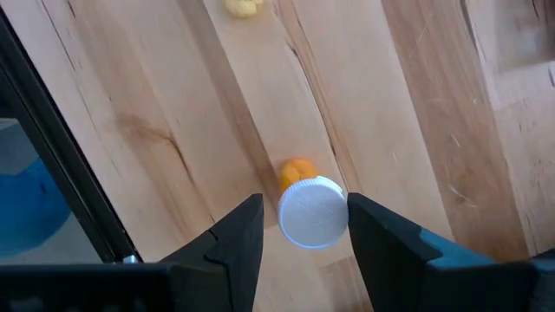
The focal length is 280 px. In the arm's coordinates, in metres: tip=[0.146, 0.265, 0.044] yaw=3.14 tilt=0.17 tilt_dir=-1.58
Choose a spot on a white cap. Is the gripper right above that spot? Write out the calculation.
White cap: at (313, 203)
Where the gripper would land: (310, 203)
Error right in the picture ≈ 0.000 m
Error up in the picture ≈ 0.004 m
Picture right, in the arm's axes = (cos(yaw), sin(yaw)) = (cos(3.14), sin(3.14)) = (-1.000, 0.002)
Picture up, in the arm's axes = (-sin(yaw), cos(yaw)) = (-0.002, -1.000)
Move = error right * picture right + error up * picture up = 0.000 * (-1.000, 0.002) + 0.004 * (-0.002, -1.000) = (0.000, -0.004) m
Target = tip + move = (0.146, 0.265) + (0.000, -0.004) = (0.146, 0.261) m
Length of the move = sqrt(0.000^2 + (-0.004)^2) = 0.004 m
Lined up (within 0.02 m)? 0.004 < 0.02, so yes
